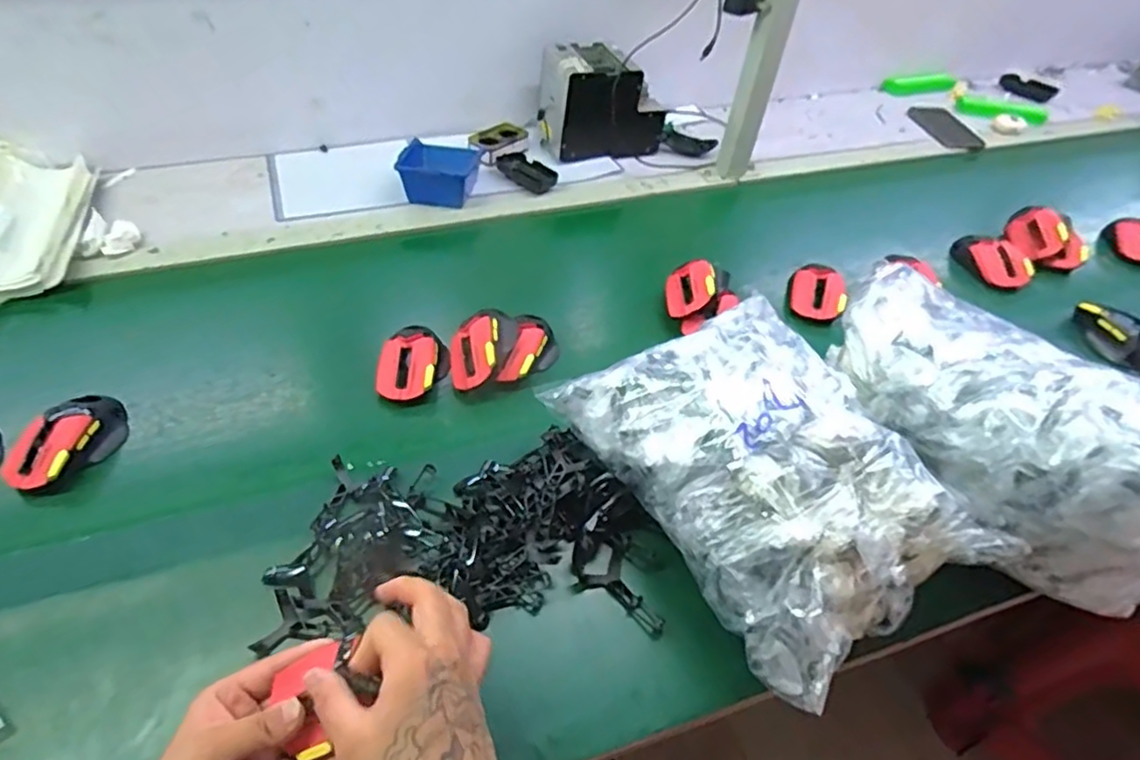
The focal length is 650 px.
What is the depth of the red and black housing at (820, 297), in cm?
86.0
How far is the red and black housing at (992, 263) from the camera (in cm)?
92.6
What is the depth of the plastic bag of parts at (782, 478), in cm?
55.7
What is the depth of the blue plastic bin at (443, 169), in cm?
100.8
